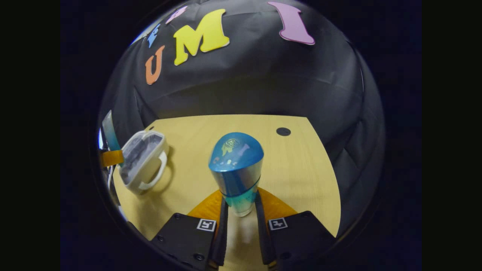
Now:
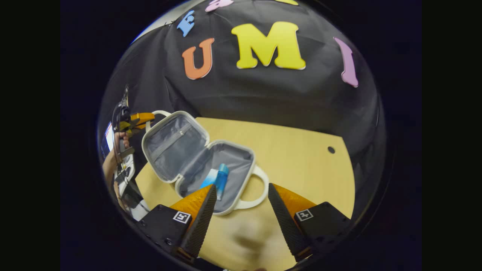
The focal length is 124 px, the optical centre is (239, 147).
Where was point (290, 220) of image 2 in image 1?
on the gripper
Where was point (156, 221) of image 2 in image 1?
on the gripper
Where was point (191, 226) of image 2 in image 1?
on the gripper
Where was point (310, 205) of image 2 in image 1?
on the gripper
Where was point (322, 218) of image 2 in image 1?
on the gripper
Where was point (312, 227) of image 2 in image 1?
on the gripper
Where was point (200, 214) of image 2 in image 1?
on the gripper
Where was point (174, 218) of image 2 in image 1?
on the gripper
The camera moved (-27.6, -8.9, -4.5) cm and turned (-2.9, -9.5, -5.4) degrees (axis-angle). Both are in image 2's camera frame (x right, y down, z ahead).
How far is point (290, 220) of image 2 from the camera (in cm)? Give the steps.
Same point in image 1: it moves with the camera, so can't triangulate
Depth ≈ 7.5 cm
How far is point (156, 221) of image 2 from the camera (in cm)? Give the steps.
Same point in image 1: it moves with the camera, so can't triangulate
Depth ≈ 5.9 cm
